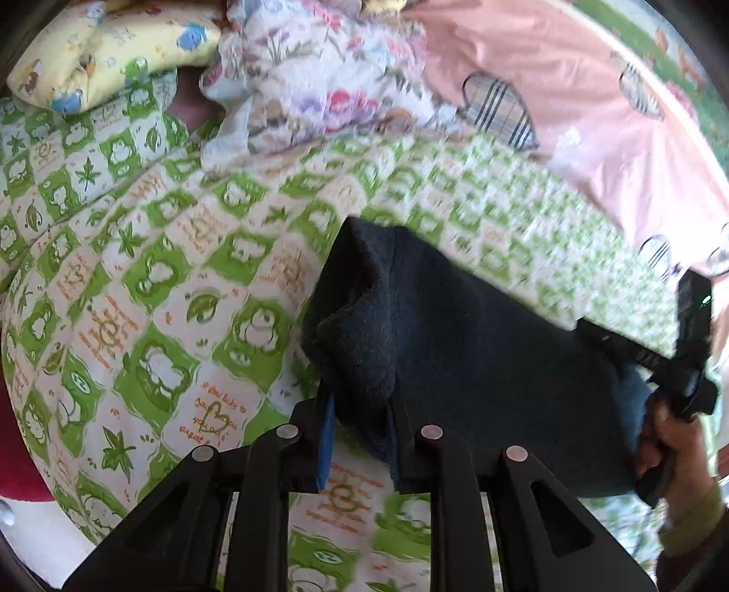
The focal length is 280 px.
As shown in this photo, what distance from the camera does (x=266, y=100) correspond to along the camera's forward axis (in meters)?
0.21

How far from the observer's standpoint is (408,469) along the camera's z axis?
65 millimetres

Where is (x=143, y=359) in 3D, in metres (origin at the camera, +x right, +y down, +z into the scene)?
(-0.112, 0.028, 0.113)

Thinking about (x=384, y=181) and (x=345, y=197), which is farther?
(x=384, y=181)

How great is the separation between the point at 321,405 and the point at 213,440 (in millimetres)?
67

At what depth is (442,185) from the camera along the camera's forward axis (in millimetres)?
303

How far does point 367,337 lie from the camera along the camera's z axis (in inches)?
3.87

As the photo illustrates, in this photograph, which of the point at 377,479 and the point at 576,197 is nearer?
the point at 377,479

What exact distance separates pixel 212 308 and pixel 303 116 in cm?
21.5

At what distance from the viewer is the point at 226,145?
214 mm

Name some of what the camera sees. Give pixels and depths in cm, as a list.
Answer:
- bed (192, 283): 14.8 cm
- pants (455, 346): 15.1 cm

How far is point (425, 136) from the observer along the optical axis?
356mm

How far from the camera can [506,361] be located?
161 mm

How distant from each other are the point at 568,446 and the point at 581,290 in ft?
0.81

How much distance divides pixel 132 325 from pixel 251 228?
10.6 cm

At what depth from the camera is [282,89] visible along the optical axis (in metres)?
0.20

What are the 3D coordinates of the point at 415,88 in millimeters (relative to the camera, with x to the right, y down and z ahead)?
(87, -336, 333)

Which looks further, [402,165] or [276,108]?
[402,165]
